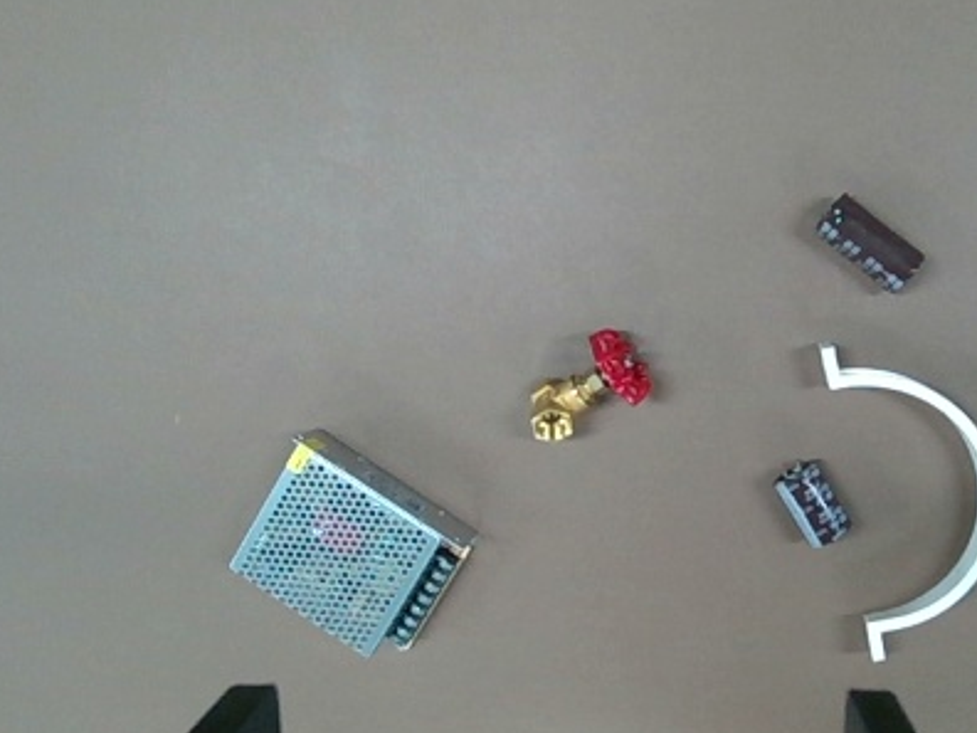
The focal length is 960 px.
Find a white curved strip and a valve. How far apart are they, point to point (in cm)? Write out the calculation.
White curved strip: at (946, 593), depth ~ 58.1 cm
Valve: at (618, 371), depth ~ 56.3 cm
Difference across the image ~ 24.1 cm
Depth difference = 58.1 - 56.3 = 1.8 cm
Total distance = sqrt(difference across the image**2 + depth difference**2) = sqrt(24.1**2 + 1.8**2) = 24.2 cm
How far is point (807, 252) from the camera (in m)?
0.586
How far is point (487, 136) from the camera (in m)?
0.598
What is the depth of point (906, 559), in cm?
60.3
